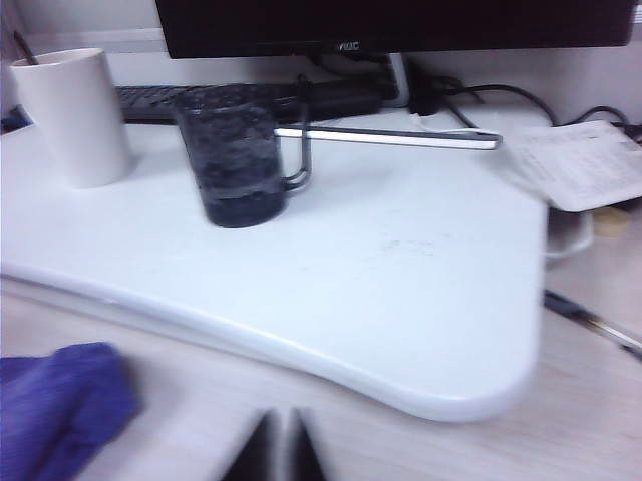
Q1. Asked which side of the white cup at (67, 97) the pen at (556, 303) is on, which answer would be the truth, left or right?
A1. right

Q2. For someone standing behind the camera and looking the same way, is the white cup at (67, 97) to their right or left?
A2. left

